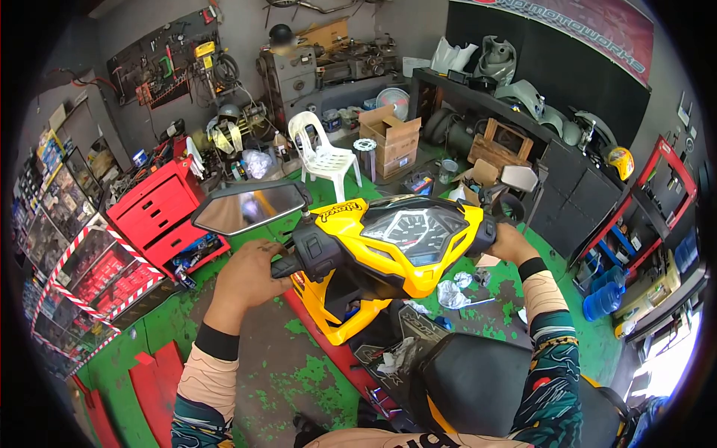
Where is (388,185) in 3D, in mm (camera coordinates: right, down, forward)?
(248, -319, 2250)

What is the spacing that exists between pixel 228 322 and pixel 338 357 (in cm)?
104.3

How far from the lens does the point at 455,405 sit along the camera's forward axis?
42.5 centimetres

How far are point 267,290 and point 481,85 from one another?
207.9cm

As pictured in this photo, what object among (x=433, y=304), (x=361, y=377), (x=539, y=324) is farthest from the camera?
(x=433, y=304)

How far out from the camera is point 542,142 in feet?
4.566

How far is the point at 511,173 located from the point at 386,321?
699mm

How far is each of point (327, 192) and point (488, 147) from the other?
1.535 metres

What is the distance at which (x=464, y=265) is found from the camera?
158.2 centimetres

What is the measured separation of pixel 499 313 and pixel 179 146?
2.651m

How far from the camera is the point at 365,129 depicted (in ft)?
6.618

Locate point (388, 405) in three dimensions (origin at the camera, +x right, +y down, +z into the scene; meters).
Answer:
(0.131, 0.971, 0.891)

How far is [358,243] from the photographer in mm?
354

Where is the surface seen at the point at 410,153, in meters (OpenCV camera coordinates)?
(0.467, -0.645, 2.221)

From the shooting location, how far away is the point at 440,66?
1.843 meters

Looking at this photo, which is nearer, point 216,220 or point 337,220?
point 337,220

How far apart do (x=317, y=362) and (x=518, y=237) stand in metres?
1.284

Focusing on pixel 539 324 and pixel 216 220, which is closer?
pixel 539 324

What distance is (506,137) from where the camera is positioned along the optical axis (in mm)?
1690

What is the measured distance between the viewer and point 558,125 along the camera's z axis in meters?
1.136

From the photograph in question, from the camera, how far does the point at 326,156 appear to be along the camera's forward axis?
72.94 inches

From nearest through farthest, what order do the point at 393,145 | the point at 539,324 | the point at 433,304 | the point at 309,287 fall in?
the point at 539,324 < the point at 309,287 < the point at 433,304 < the point at 393,145
